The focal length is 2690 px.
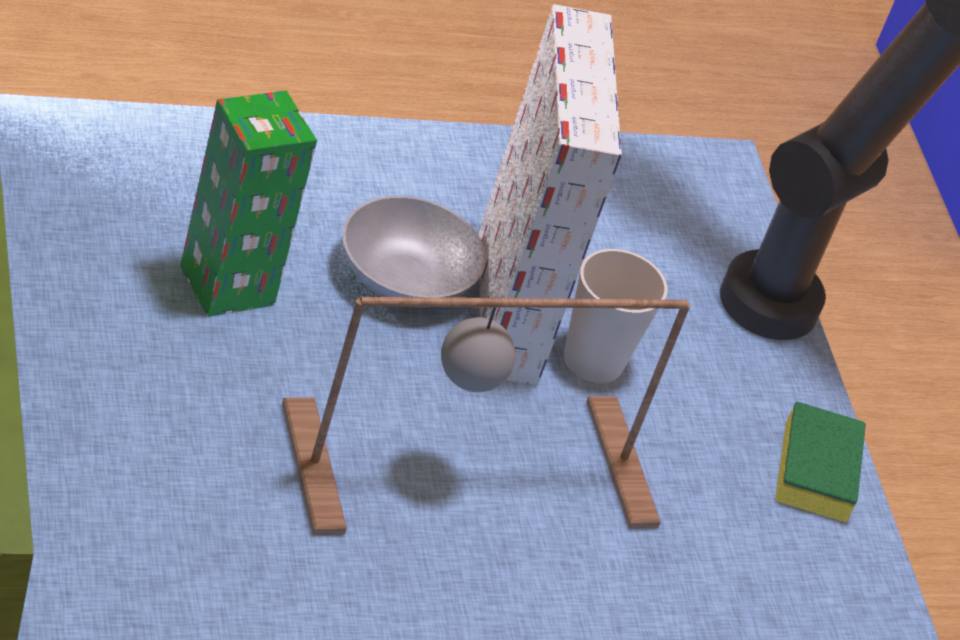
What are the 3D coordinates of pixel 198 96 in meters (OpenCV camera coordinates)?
(-0.421, -0.335, 4.024)

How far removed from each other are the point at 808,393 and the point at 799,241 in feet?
0.504

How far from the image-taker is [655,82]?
431.6cm

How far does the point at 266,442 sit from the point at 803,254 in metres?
0.588

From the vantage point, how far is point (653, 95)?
429.0cm

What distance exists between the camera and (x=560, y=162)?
2.409 metres

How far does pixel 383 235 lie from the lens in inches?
105.97

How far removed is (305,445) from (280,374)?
0.333 feet

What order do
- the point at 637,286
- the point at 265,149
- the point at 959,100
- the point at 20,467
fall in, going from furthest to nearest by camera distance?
1. the point at 959,100
2. the point at 637,286
3. the point at 265,149
4. the point at 20,467

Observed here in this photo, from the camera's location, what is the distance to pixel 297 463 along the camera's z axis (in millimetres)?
2453

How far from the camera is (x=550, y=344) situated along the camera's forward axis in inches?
101.12

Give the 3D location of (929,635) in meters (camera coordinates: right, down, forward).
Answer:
(0.417, 0.293, 2.495)

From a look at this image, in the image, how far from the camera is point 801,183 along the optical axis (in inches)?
102.93

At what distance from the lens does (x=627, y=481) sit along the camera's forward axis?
8.292ft

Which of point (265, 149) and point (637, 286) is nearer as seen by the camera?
point (265, 149)

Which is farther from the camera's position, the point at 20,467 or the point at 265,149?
the point at 265,149

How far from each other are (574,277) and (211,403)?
14.05 inches

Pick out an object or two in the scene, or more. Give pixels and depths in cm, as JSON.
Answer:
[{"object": "box", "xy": [552, 182], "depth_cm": 242.6}]
